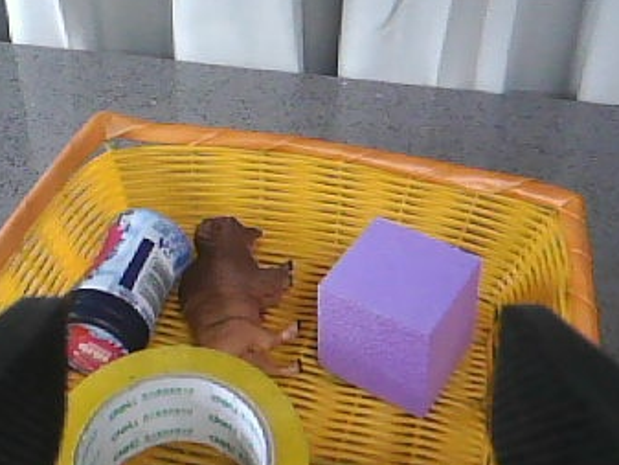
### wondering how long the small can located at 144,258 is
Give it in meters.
Around 0.089 m long.

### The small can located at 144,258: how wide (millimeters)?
39 mm wide.

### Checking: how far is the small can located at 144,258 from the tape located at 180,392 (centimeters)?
I'd say 8.0 cm.

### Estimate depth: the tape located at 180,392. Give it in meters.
The depth is 0.411 m.

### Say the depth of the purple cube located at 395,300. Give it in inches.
It's 16.8 in away.

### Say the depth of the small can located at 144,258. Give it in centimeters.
The depth is 46.5 cm.

